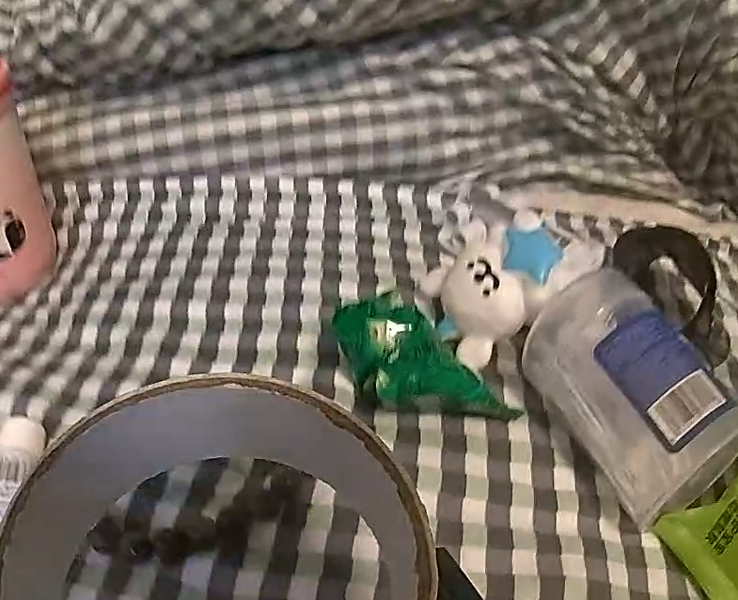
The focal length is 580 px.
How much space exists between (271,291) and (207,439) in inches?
6.92

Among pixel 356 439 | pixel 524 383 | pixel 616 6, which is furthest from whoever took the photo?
pixel 616 6

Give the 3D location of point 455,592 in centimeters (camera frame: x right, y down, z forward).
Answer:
(1.7, 4.8, 8.9)

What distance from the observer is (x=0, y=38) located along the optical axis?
0.310 m

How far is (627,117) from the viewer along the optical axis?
1.299 ft

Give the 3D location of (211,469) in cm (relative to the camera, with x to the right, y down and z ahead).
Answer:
(-5.8, 6.4, 20.5)

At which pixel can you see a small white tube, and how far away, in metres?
(0, 479), 0.175 metres

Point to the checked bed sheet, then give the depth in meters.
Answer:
(138, 282), 0.302 meters

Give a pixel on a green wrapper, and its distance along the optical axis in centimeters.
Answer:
(412, 355), 22.6 centimeters

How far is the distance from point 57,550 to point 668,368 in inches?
7.73

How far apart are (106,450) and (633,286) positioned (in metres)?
0.204

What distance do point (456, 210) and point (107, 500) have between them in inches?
10.28

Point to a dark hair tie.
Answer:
[231,524]

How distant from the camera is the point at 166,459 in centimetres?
12.2

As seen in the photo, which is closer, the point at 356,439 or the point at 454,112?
the point at 356,439

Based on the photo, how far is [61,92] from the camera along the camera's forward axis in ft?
1.166

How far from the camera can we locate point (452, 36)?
0.365 m

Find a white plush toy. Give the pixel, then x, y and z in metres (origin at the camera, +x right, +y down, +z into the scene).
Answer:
(480, 290), at (0.050, -0.005, 0.254)

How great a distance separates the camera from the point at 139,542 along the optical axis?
0.177m

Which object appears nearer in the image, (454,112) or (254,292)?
(254,292)

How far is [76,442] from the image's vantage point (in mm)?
102

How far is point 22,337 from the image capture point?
0.268 meters
